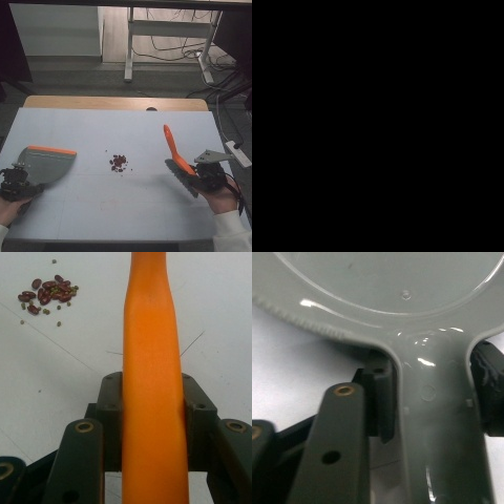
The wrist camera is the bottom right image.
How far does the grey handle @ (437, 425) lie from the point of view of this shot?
3.3 in.

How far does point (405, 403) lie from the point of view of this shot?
3.5 in.

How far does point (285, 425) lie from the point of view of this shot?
4.1 in.

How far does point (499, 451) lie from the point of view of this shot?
4.1 in.

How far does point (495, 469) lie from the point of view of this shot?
4.1 in.

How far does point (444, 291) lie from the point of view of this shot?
4.4 in.

